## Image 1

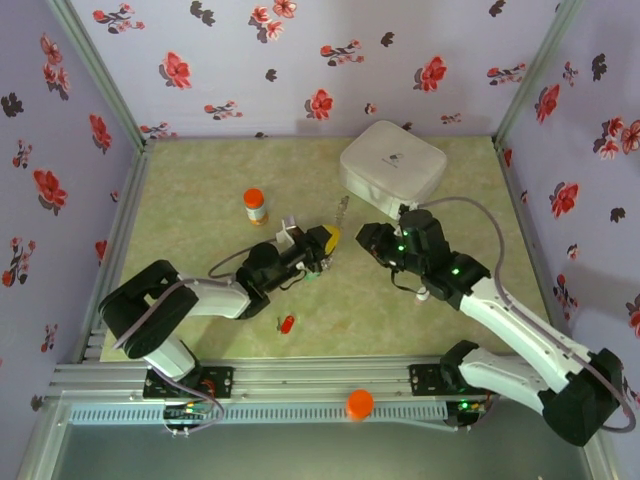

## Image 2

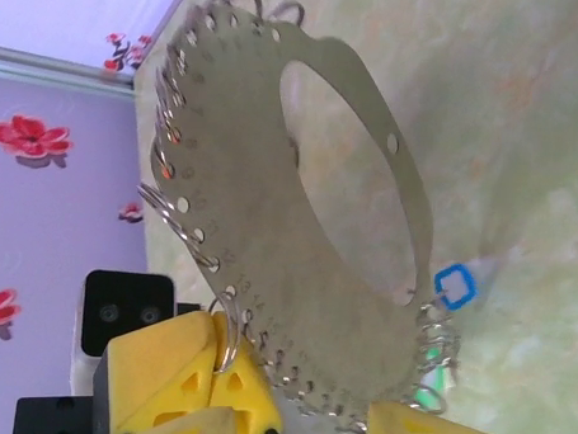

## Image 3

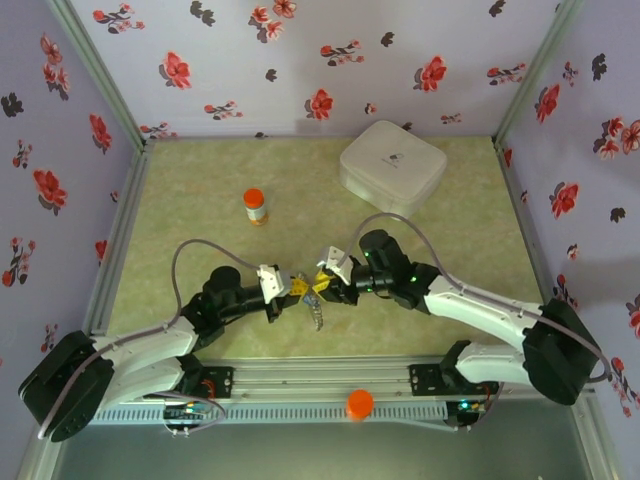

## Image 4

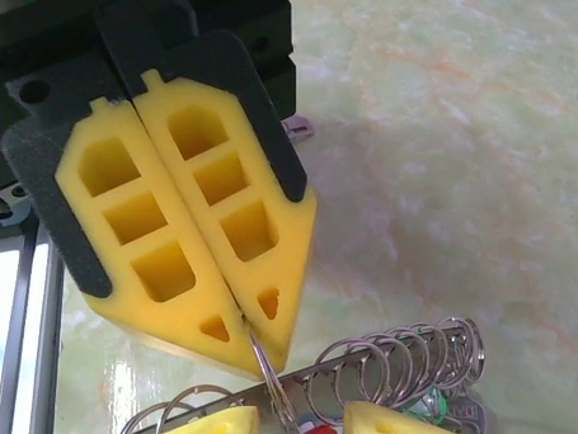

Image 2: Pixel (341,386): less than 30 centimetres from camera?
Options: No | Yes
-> Yes
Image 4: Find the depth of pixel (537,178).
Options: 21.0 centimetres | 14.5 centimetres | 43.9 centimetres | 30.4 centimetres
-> 30.4 centimetres
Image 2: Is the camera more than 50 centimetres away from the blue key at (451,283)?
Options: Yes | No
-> No
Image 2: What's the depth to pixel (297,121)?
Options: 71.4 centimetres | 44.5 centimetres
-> 44.5 centimetres
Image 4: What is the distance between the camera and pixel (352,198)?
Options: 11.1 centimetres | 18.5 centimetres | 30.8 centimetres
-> 30.8 centimetres
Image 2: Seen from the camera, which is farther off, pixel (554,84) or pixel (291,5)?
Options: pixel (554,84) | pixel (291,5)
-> pixel (291,5)
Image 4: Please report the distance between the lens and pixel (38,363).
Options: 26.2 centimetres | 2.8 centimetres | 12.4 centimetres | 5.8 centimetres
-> 26.2 centimetres
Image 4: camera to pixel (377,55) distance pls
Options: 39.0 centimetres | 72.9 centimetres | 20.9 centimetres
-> 39.0 centimetres
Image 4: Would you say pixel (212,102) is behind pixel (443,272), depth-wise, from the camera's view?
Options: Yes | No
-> No
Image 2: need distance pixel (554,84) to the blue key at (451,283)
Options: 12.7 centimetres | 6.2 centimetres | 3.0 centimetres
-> 12.7 centimetres
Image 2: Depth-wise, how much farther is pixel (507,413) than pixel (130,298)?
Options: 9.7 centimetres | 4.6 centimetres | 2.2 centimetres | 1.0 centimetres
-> 4.6 centimetres
